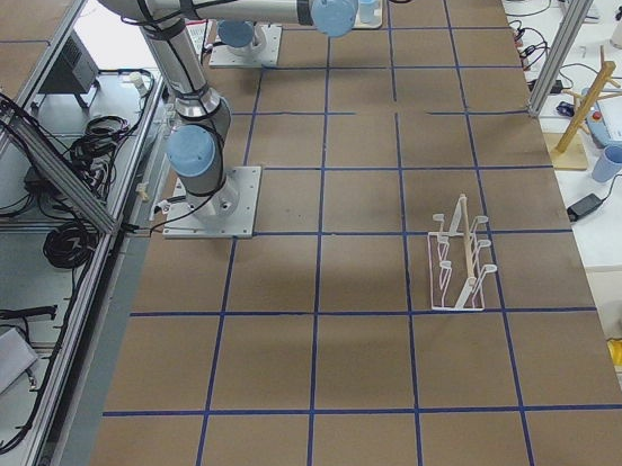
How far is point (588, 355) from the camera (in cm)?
100.2
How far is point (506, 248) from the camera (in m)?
1.151
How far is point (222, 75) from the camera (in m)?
1.516
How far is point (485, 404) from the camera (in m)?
0.949
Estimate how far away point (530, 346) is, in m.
1.015
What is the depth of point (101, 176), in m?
2.111
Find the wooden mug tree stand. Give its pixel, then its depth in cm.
(567, 149), 140.6 cm
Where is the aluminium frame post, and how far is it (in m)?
(578, 12), 1.100 m
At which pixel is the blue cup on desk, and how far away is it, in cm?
(613, 158), 131.0 cm
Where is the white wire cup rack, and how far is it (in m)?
(458, 271), 1.115 m
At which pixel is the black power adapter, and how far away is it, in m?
(592, 202), 1.303 m
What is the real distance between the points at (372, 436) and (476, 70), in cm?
129.8
